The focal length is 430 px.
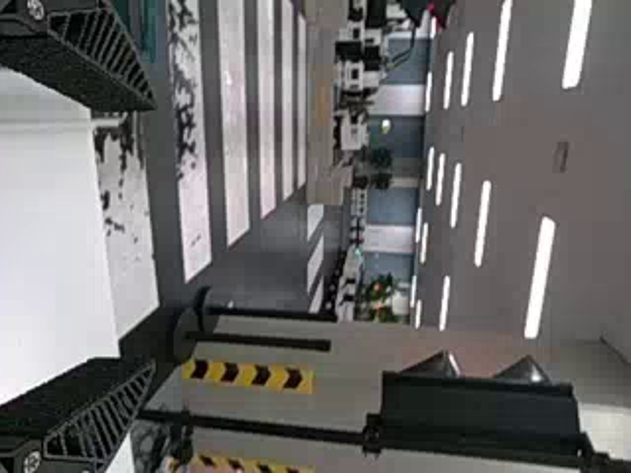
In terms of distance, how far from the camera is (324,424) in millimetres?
2472

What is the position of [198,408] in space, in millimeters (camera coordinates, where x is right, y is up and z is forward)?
(-710, -1045, 2583)

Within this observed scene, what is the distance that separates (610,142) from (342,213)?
1010.3 centimetres

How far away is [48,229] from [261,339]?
2.04m

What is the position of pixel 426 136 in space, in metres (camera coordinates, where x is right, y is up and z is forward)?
(3.361, 3.018, 12.902)

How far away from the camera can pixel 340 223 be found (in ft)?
41.31

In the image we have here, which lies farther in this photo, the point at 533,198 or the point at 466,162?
the point at 466,162

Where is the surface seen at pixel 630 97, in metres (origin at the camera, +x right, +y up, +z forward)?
(2.025, 0.898, 2.724)

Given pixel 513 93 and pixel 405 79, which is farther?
pixel 405 79

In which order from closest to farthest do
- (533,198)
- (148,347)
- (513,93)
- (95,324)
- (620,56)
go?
(95,324)
(148,347)
(620,56)
(533,198)
(513,93)

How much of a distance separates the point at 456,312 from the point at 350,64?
5239 millimetres

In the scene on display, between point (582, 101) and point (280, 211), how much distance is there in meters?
3.07

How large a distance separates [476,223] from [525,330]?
9.072ft

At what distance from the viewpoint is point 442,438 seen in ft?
5.20

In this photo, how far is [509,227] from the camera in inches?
198.70

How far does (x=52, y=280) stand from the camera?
1.612ft

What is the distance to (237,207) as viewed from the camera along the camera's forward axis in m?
3.45

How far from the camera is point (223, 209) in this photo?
3.12 m

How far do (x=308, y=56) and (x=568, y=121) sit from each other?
148.89 inches

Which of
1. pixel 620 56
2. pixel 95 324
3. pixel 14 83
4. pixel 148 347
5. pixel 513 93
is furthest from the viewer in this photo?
pixel 513 93

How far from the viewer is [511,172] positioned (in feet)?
16.75

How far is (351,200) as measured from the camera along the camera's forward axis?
14.01 metres

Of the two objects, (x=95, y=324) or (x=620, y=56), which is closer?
(x=95, y=324)
